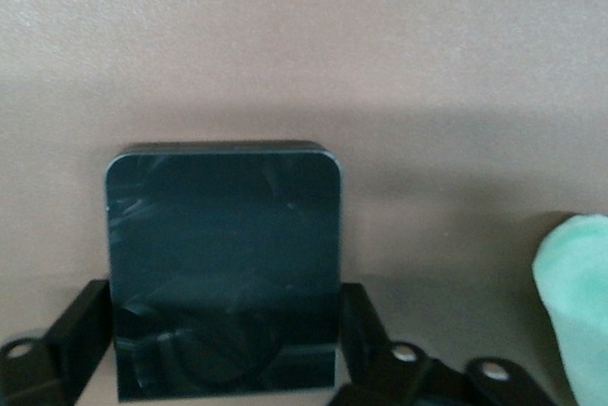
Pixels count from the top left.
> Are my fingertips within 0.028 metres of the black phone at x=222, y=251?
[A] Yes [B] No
B
